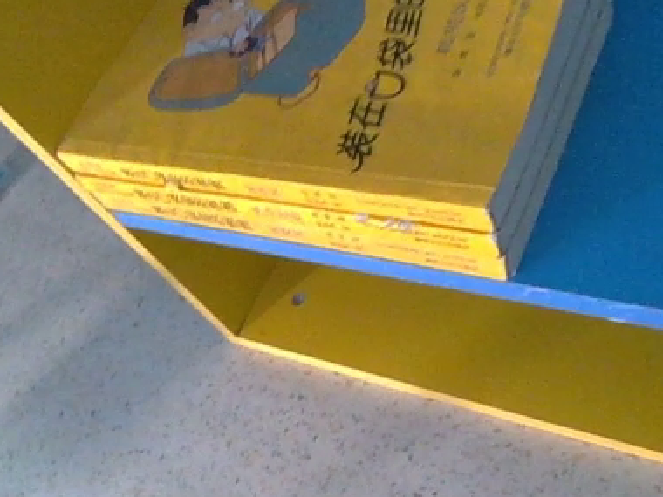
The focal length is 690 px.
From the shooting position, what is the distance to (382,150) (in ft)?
0.779

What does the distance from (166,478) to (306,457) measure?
93 millimetres

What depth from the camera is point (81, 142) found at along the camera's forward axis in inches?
12.42

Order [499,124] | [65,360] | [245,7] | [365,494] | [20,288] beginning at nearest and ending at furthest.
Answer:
[499,124] → [245,7] → [365,494] → [65,360] → [20,288]

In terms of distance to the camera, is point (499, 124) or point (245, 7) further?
point (245, 7)

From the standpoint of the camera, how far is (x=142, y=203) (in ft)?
1.050

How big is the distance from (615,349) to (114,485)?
0.310 meters

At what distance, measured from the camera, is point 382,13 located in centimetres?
27.5

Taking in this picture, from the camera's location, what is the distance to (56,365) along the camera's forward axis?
19.98 inches

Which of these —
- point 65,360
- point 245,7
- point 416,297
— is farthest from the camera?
point 65,360

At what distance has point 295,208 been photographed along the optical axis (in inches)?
10.21

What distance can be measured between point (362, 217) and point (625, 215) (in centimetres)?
9.2

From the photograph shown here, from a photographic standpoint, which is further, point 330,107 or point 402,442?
point 402,442

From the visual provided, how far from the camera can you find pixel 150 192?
1.005ft

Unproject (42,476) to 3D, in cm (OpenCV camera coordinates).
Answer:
(-19.1, 15.1, 45.1)

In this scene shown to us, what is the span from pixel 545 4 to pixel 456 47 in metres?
0.033

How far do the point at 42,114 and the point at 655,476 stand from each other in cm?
32.7

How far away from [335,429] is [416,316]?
0.265ft

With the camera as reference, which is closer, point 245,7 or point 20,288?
point 245,7

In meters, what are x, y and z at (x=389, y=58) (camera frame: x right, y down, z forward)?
(0.022, -0.071, 0.260)

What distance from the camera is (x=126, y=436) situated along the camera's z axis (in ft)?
1.457

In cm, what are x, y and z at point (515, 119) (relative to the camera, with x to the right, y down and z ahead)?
(6.0, -4.2, 22.1)

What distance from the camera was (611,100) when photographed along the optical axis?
0.267 m
